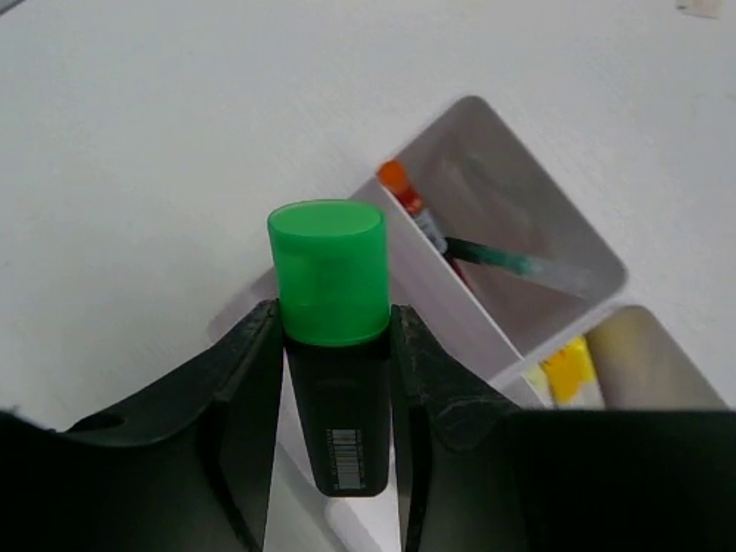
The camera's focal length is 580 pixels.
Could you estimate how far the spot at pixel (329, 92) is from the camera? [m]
0.356 metres
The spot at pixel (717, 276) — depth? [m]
0.355 metres
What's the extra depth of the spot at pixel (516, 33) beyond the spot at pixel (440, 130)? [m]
0.131 metres
